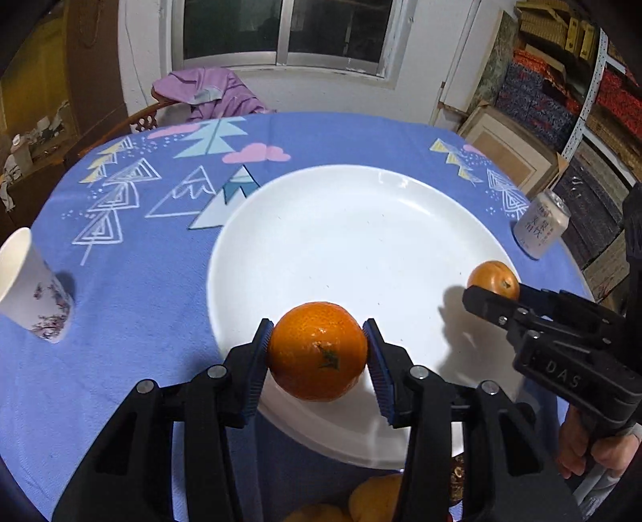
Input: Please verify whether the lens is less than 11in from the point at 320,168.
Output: Yep
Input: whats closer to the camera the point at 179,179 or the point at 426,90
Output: The point at 179,179
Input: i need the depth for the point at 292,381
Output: 3.6in
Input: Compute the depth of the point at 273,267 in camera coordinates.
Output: 7.1in
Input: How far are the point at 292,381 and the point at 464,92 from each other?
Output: 63.8in
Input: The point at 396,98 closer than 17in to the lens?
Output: Nope
